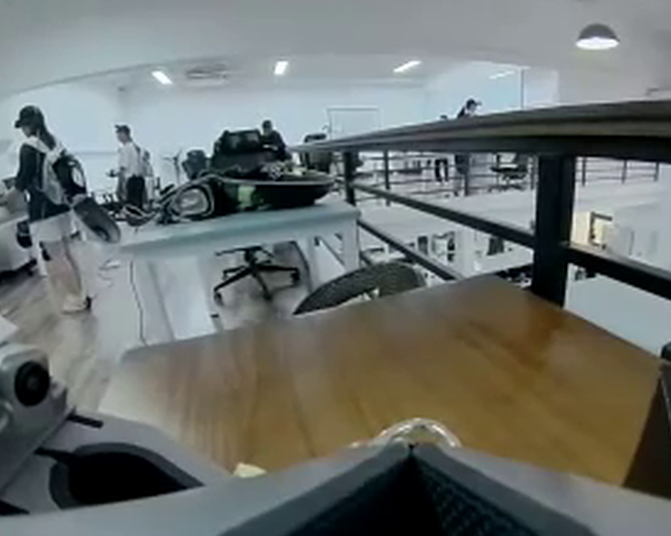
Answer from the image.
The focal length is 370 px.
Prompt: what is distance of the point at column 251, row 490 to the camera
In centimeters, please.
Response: 8.1 cm.

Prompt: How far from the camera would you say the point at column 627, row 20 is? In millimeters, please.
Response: 3587 mm.

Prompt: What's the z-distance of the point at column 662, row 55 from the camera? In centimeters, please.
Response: 379.7 cm.

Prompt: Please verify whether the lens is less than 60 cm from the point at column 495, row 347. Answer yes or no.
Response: Yes.

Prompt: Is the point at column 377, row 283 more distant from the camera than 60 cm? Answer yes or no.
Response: Yes.

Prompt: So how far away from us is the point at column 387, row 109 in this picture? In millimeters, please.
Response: 5648 mm.

